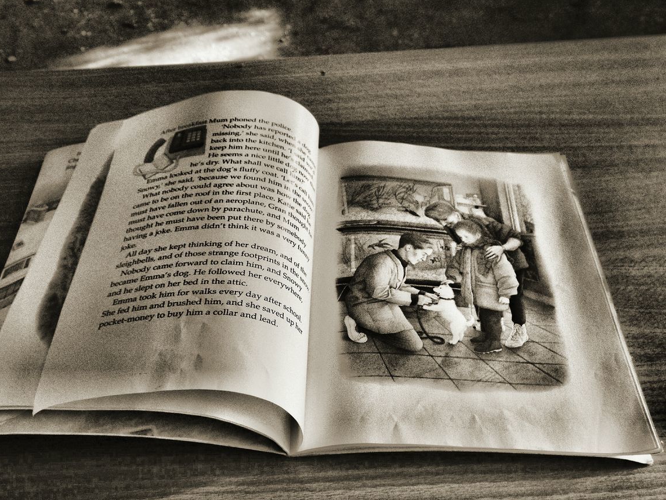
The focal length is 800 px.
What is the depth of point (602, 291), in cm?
33.5
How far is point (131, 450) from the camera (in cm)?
30.1
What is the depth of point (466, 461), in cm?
29.5
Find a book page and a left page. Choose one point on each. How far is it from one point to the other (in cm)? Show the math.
Book page: at (501, 294), depth ≈ 33.1 cm
Left page: at (194, 259), depth ≈ 31.7 cm
Offset across the image ≈ 12.6 cm
Depth offset = 33.1 − 31.7 = 1.4 cm
Straight-line distance = √(offset across the image² + depth offset²) = √(12.6² + 1.4²) = 12.7 cm
